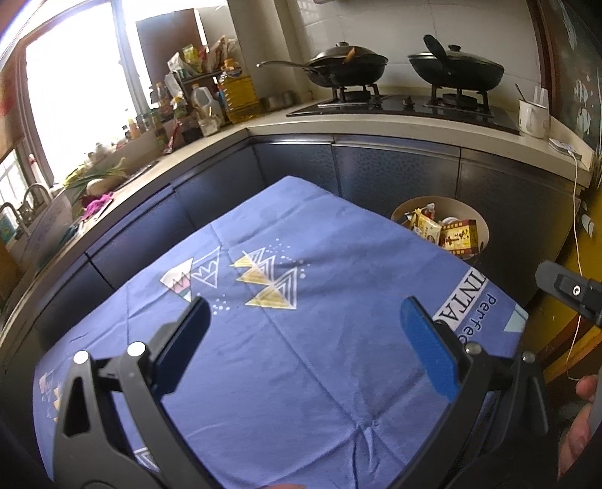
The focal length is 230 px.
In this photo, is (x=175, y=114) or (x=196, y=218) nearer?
(x=196, y=218)

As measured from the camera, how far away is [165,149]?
0.950m

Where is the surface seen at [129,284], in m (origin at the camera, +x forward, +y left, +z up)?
(0.411, 0.399, -0.106)

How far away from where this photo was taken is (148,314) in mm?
337

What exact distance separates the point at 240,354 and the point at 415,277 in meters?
0.254

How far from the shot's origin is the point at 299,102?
42.36 inches

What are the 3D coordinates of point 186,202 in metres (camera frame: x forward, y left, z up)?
(0.722, 0.409, 0.122)

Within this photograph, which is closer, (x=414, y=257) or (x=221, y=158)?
(x=414, y=257)

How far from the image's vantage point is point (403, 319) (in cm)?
10.6

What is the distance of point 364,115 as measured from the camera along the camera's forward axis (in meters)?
0.563

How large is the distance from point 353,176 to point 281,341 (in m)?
0.551

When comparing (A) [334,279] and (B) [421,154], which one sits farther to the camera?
(B) [421,154]

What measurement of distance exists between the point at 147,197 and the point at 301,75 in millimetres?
974

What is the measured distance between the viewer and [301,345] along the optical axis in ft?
0.856

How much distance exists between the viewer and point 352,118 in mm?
558

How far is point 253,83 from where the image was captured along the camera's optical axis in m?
1.010

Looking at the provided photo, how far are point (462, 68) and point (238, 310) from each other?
74.1 centimetres

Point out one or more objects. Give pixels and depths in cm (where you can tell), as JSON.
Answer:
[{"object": "L-shaped counter", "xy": [376, 124], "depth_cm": 51.2}, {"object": "beige round bin", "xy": [482, 226], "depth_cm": 37.3}, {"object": "white mug", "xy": [532, 119]}, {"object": "blue tablecloth", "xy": [301, 357], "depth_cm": 24.9}, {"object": "sink", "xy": [41, 226]}, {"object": "red-and-yellow box", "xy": [460, 237], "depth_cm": 33.5}]
